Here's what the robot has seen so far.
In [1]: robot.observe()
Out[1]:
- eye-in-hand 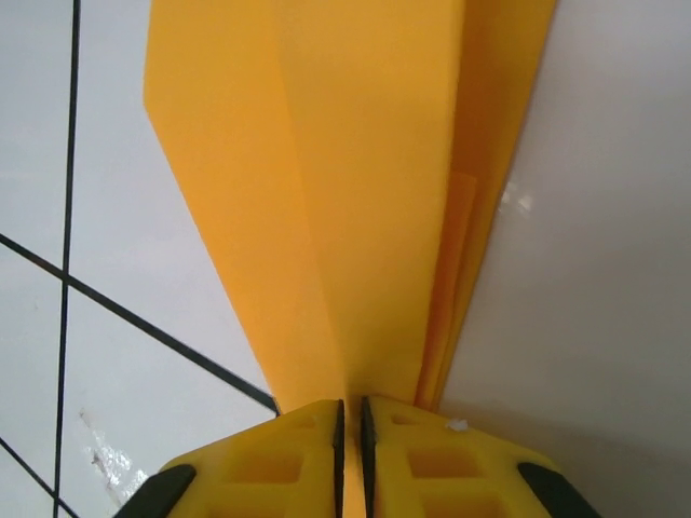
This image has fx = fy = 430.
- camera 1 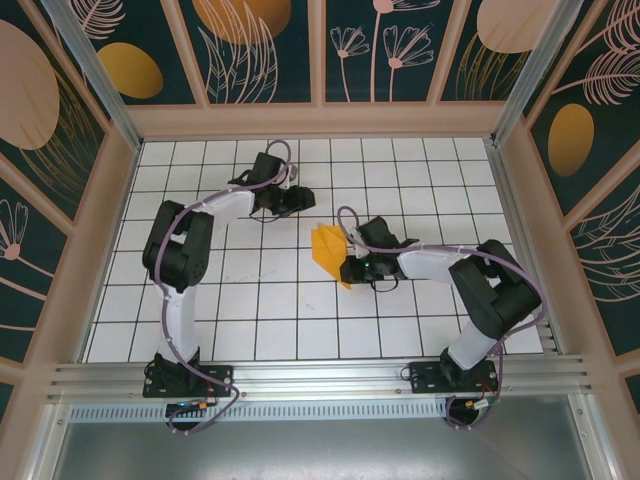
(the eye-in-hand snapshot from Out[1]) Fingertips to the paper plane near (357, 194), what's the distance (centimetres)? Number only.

4.9

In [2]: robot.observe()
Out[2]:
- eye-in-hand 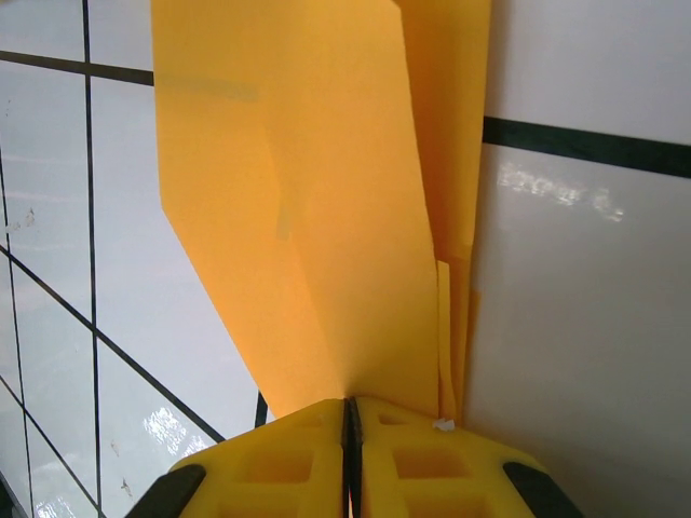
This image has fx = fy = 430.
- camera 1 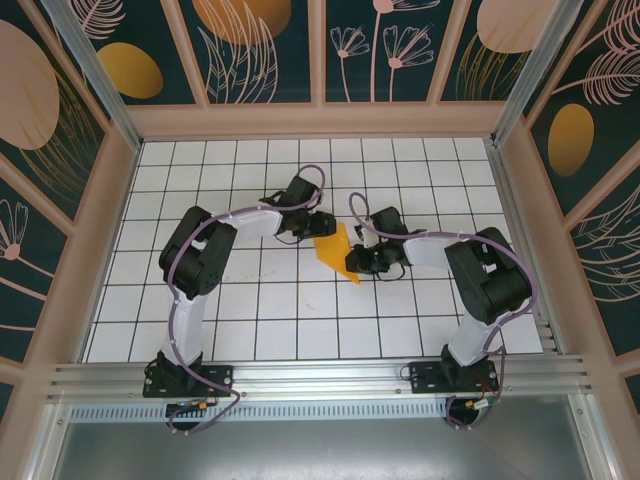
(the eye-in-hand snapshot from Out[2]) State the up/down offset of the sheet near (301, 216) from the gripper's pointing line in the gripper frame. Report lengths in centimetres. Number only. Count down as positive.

-4.1

